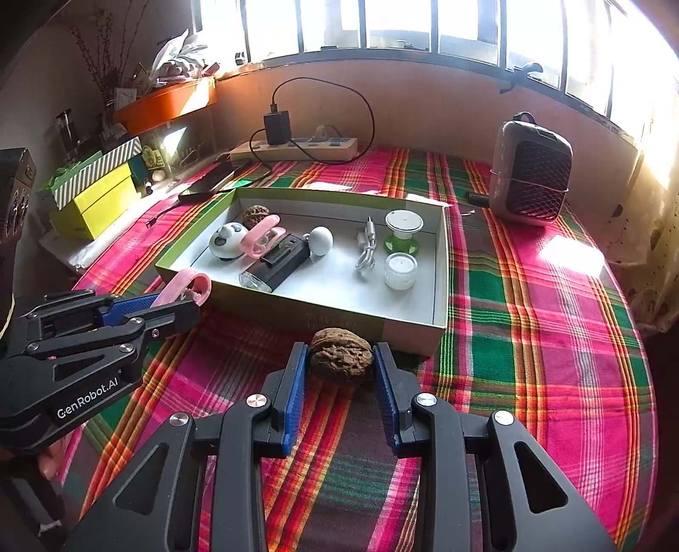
The walnut at [340, 357] — how wide is it in reality in metres? No need to be exact. Tell me briefly.
Answer: I'd put it at 0.03 m.
When you look at this picture and think about how far things are from the camera, which would you say is nearer, the walnut at [340, 357] or the small white ball at [319, 236]? Tell me briefly.
Answer: The walnut is in front.
What's the 3D distance the walnut at [340, 357] to the small white ball at [319, 236] in metres? No need to be exact. Tell me briefly.
Answer: Around 0.14 m, point to point.
